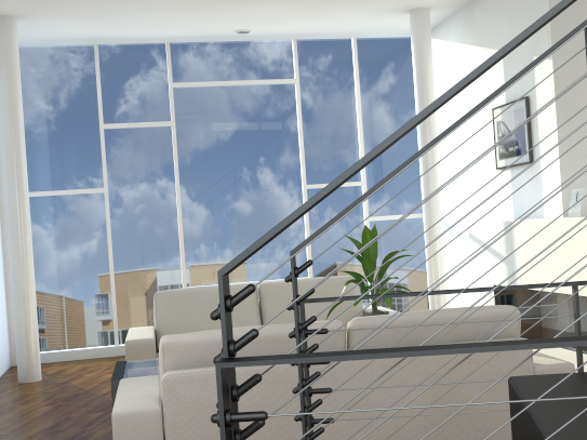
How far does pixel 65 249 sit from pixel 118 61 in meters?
1.51

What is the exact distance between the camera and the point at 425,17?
22.5 feet

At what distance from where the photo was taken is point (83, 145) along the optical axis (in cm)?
750

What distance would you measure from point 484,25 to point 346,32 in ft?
4.60

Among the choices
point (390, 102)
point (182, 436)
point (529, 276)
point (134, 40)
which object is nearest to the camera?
point (182, 436)

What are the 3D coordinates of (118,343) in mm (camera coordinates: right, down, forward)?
(-1345, 951, 7489)

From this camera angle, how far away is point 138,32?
23.5 feet

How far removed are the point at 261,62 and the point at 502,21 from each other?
2.22 meters

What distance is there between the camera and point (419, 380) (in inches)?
128

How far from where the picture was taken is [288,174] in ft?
25.5

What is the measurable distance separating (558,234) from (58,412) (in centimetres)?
279

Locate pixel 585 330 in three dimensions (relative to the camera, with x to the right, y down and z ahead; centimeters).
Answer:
(146, 55, 470)

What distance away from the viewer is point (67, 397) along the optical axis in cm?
565

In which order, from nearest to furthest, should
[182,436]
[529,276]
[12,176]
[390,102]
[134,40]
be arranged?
[182,436]
[529,276]
[12,176]
[134,40]
[390,102]

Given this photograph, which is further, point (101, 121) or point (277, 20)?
point (101, 121)

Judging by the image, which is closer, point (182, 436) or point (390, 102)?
point (182, 436)

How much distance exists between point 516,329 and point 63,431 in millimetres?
2340

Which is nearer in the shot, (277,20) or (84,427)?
(84,427)

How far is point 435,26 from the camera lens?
7.54m

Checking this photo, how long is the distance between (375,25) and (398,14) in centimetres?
37

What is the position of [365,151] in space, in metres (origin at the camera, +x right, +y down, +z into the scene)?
(0.60, -0.56, 7.87)

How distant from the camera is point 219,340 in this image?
10.5ft

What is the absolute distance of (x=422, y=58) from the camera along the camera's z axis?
22.5 ft
